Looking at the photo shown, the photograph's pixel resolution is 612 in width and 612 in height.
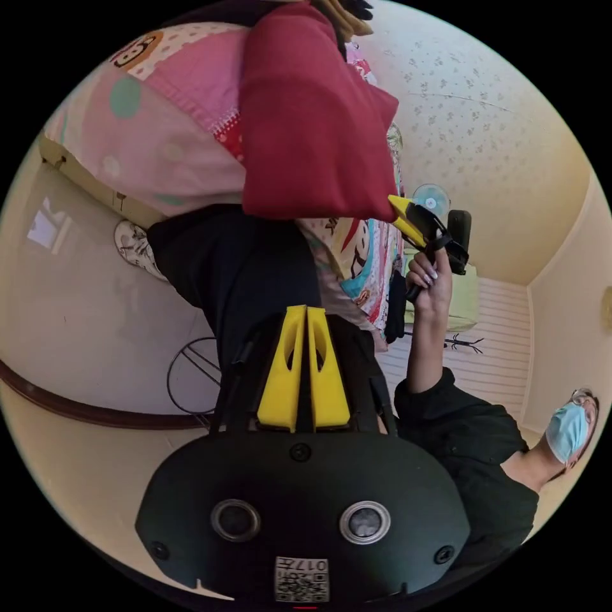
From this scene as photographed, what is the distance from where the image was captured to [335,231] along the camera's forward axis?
0.290 m

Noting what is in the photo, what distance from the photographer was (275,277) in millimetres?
219

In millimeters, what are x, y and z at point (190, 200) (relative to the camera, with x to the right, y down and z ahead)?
(-195, -184, 224)

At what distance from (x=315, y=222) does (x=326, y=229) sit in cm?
2.8

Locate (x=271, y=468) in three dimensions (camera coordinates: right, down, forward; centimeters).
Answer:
(-1.1, 4.7, 4.1)

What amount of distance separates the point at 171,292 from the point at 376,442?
80.6 centimetres

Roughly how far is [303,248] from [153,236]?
0.406 meters

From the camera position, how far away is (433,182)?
1.321 m

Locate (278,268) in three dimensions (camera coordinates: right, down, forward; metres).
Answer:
(-0.039, -0.056, 0.223)

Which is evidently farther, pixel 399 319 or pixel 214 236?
pixel 399 319

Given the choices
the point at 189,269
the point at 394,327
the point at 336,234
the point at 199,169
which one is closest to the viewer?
the point at 199,169

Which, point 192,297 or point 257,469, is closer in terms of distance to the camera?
point 257,469

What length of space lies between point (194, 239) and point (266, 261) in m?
0.140

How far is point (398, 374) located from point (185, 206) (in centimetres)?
311.2

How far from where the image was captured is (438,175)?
121.4 centimetres

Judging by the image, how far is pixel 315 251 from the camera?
0.306m

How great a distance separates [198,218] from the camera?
251mm

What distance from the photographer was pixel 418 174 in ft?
4.321

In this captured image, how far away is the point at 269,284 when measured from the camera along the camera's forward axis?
0.700 feet

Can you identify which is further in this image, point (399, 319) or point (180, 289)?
point (399, 319)

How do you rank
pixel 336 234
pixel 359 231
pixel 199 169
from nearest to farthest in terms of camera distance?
pixel 199 169 → pixel 336 234 → pixel 359 231

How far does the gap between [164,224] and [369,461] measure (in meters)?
0.508

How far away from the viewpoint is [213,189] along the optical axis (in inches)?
7.52
